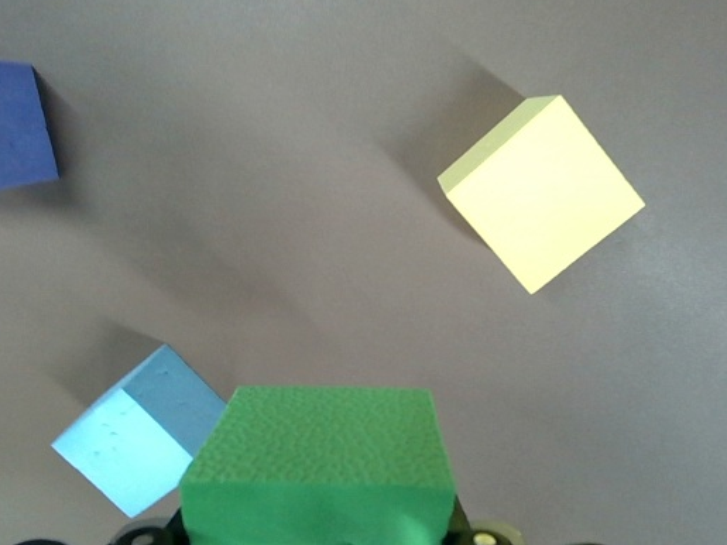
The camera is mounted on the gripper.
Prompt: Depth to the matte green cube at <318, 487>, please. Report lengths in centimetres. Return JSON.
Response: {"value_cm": 11.1}

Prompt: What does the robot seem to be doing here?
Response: It seems to be picking up or moving coloured blocks.

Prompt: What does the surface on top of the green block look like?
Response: Bumpy and dimpled

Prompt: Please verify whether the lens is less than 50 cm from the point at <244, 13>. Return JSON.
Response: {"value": true}

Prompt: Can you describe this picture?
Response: A green block is at the gripper at the bottom edge, with a yellow block, a light blue block and a partly visible dark blue block on a plain grey-brown surface.

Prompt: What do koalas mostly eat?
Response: Koalas mostly eat eucalyptus leaves.

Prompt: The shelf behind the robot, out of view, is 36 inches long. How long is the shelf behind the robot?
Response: The shelf is 36 inches long.

